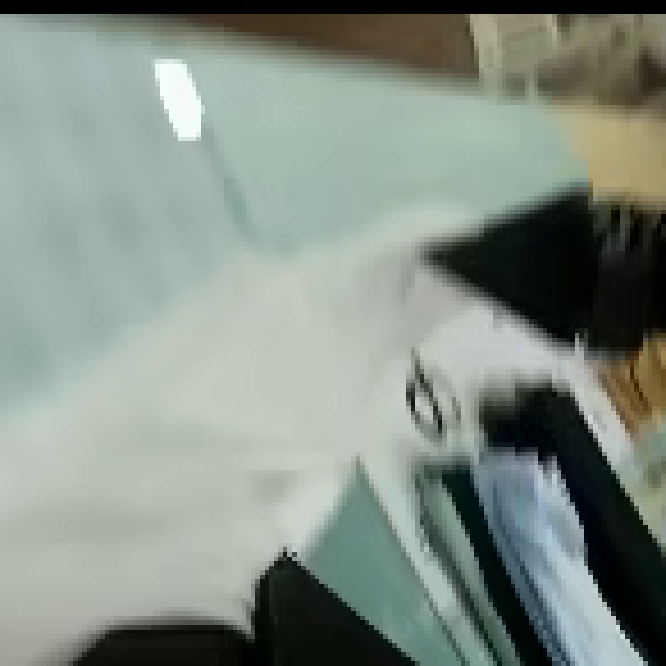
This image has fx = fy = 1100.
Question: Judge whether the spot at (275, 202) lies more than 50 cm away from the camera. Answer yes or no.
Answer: yes

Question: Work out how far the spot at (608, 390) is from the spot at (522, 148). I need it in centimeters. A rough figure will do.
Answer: 44 cm

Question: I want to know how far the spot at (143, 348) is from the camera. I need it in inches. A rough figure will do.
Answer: 31 in

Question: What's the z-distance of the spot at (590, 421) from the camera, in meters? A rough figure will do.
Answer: 1.36 m

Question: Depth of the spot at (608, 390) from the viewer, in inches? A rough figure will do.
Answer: 58 in

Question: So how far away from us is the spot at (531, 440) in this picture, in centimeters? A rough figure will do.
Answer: 120 cm

